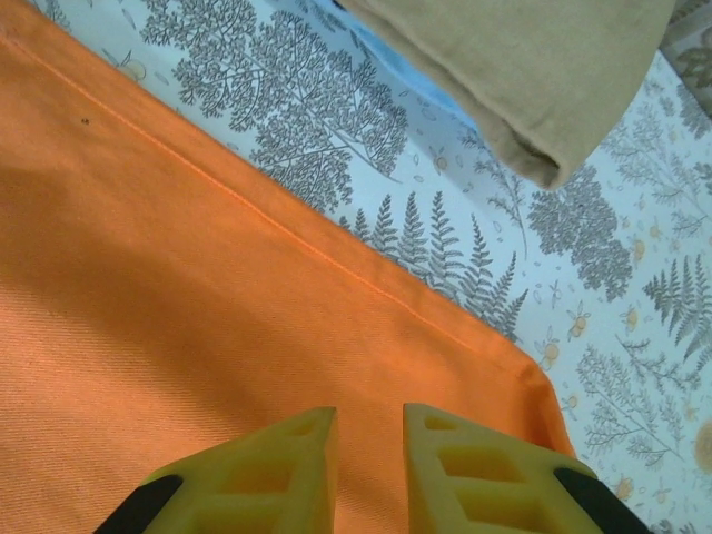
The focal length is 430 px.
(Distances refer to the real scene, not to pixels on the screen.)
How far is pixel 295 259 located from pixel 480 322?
0.12m

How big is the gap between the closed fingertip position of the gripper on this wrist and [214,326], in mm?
132

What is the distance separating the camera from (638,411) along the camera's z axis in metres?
0.35

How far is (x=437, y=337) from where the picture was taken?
0.26 metres

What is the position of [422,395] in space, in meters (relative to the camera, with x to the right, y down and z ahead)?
(0.036, 0.073, 0.248)

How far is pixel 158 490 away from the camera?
0.200 ft

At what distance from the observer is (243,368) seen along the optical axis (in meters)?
0.21

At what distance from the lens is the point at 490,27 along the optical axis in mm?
199

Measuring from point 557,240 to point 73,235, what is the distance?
302 mm

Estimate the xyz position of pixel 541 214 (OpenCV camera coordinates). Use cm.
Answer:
(13.2, -3.9, 31.4)

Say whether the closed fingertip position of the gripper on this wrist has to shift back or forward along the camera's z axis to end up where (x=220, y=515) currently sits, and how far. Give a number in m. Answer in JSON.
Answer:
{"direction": "back", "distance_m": 0.033}

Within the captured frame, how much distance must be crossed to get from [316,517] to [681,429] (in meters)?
0.43

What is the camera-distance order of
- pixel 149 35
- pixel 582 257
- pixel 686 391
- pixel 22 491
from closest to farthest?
1. pixel 22 491
2. pixel 149 35
3. pixel 582 257
4. pixel 686 391

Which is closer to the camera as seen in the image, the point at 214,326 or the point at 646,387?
the point at 214,326

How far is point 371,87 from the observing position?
26.1 centimetres

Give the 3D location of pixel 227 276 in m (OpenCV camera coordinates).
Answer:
(-0.064, 0.004, 0.210)

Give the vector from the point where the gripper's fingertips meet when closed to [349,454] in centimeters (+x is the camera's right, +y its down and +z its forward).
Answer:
(-0.7, 6.4, 13.4)

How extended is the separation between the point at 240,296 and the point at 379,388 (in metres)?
0.09

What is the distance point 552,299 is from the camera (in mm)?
313

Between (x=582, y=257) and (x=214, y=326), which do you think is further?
(x=582, y=257)

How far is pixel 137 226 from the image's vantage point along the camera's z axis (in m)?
0.20

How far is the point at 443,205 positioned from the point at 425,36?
0.354 ft

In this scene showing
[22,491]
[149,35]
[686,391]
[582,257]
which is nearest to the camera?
[22,491]

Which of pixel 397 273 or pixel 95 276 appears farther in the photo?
pixel 397 273

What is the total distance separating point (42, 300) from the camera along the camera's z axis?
0.573ft

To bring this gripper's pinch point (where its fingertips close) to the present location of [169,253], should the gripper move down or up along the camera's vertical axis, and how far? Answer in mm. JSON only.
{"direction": "up", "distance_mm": 41}

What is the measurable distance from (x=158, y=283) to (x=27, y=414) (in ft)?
0.24
